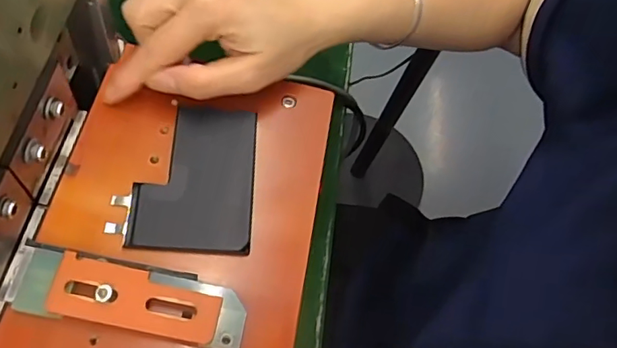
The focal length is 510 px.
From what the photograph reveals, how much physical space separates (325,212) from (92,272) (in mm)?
210

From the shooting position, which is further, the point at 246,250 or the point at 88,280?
the point at 246,250

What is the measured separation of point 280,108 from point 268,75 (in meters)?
0.030

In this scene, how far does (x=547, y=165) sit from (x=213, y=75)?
20.8cm

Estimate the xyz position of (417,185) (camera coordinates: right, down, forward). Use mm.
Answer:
(272, 28, 1271)

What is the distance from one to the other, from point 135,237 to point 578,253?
0.709 feet

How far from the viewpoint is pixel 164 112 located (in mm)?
305

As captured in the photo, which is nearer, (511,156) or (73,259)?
(73,259)

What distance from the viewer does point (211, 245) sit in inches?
10.67

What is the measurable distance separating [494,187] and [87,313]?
1297 millimetres

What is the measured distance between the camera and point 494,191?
138.8 cm

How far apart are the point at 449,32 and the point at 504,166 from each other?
107.0 centimetres

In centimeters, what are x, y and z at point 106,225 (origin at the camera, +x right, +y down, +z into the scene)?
(-10.6, 2.7, 26.9)

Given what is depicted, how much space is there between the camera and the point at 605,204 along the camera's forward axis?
0.244m

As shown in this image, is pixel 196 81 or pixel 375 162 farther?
pixel 375 162

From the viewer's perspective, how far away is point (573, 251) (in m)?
0.237

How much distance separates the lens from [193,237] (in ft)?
0.889

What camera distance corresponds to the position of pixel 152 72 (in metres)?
0.287

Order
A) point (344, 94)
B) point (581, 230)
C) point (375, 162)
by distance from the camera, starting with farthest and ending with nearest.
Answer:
1. point (375, 162)
2. point (344, 94)
3. point (581, 230)

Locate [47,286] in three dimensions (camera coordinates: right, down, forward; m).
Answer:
(-0.126, 0.054, 0.247)

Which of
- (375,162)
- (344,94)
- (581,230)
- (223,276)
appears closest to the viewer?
(581,230)

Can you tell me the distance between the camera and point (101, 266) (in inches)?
9.81

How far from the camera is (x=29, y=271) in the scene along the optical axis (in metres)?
0.245
